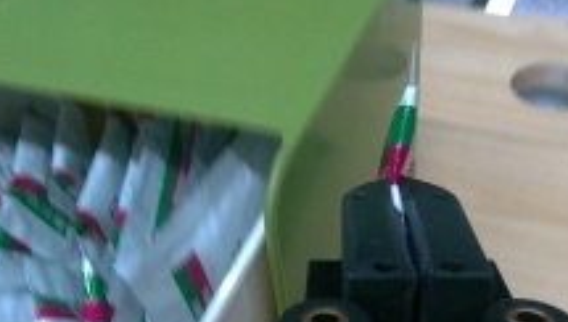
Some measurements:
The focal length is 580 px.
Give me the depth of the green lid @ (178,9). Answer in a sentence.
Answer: It's about 7.1 inches away.
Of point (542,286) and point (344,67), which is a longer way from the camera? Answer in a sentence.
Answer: Point (542,286) lies farther out.
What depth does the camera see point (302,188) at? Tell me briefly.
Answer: Roughly 4.9 inches from the viewpoint.
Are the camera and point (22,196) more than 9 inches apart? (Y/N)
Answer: N
